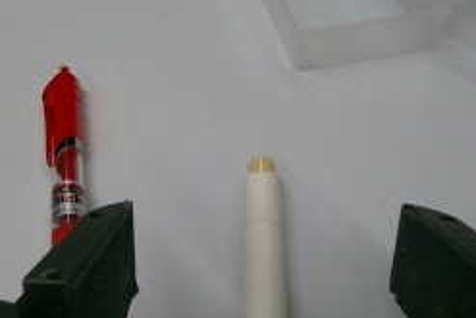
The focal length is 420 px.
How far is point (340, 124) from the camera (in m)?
0.170
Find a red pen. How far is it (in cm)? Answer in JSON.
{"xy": [60, 95], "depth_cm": 18.1}
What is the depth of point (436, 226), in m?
0.083
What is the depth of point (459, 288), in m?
0.074
